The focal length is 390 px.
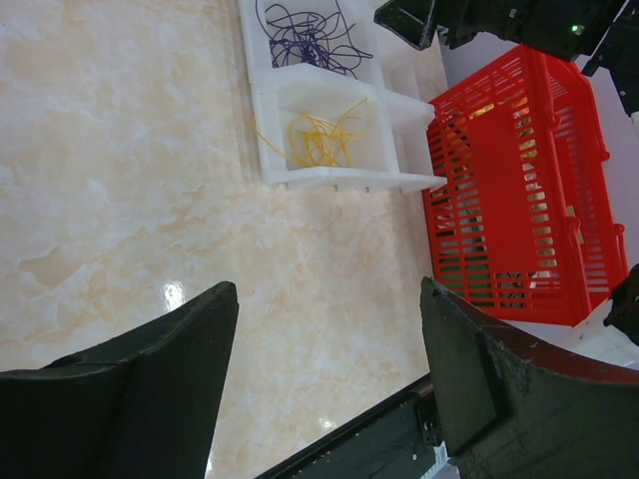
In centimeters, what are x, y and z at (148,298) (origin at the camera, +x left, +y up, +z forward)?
(16.4, -5.5, 36.0)

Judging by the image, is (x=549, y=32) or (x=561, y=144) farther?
(x=561, y=144)

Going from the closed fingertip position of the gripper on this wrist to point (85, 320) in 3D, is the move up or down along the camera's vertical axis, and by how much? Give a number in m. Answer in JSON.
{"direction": "down", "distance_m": 0.048}

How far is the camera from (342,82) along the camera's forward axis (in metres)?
0.492

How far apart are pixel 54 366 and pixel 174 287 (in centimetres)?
32.1

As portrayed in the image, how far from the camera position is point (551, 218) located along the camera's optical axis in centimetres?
52.4

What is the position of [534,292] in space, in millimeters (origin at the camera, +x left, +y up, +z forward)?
(-300, -75, 553)

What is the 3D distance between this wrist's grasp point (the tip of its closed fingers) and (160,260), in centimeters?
27.5

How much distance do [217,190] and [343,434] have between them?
344mm

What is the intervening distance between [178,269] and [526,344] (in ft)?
1.162

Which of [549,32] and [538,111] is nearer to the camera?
[549,32]

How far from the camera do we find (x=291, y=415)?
0.448 metres

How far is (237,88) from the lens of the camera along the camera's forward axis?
0.468m

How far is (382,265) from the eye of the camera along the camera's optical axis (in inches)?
23.88

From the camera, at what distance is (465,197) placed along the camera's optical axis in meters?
0.641

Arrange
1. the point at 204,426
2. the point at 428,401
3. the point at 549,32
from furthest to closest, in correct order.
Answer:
the point at 428,401 → the point at 549,32 → the point at 204,426

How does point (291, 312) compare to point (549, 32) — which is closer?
point (549, 32)

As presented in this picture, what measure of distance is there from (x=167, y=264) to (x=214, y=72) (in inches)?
9.12

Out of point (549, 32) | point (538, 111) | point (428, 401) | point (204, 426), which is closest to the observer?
point (204, 426)

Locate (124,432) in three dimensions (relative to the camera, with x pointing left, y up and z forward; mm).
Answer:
(36, -34, 69)

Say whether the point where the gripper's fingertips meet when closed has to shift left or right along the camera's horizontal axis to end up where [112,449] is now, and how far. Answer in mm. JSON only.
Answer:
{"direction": "left", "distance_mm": 38}

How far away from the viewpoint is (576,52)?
0.341 m

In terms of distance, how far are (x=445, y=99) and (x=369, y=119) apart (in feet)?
0.729

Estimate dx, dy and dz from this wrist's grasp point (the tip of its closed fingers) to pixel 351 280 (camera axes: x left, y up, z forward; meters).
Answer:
(-0.038, -0.039, 0.405)

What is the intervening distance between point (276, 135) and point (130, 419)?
1.327 ft

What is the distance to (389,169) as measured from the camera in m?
0.525

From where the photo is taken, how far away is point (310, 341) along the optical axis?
1.588 feet
